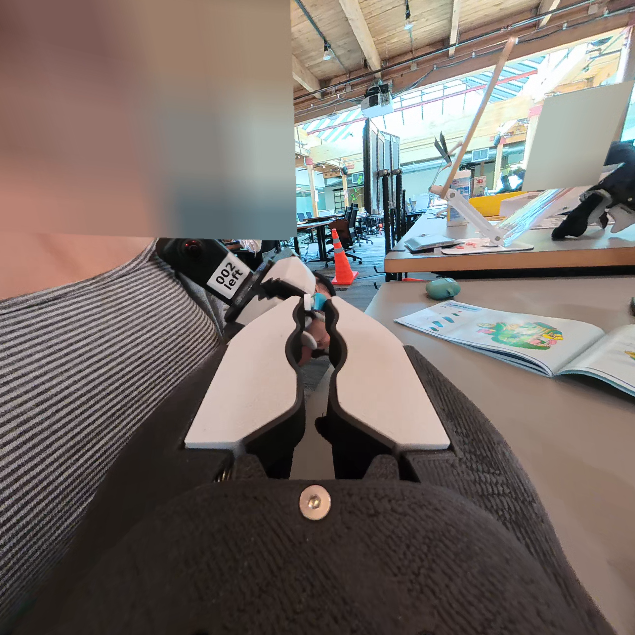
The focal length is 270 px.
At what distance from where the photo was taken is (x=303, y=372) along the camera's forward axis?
0.369m

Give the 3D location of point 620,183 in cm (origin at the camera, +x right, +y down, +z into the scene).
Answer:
(60.1, -26.6, 52.9)

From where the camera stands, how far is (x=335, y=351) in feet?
0.336

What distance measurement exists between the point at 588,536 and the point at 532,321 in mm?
261

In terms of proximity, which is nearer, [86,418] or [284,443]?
[284,443]

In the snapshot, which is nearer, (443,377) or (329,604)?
(329,604)

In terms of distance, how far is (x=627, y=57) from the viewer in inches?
153.30

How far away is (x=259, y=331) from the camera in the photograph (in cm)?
10.1

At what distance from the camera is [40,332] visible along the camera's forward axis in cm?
13.2

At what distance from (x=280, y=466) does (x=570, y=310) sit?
0.433m

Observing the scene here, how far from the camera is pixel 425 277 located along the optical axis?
2.380ft

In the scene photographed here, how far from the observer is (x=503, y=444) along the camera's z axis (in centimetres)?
6.4

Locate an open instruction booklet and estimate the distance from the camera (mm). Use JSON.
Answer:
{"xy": [498, 333], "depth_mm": 317}

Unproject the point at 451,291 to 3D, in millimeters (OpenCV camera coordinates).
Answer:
(226, -43, 449)

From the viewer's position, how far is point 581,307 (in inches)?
14.61

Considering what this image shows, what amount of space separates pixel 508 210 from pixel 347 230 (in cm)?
330.3

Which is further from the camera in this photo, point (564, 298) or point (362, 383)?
point (564, 298)

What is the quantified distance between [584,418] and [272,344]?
24.9cm

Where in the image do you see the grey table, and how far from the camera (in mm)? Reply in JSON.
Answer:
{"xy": [515, 429], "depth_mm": 198}

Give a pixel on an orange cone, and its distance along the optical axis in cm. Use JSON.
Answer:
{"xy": [343, 261], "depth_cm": 337.7}
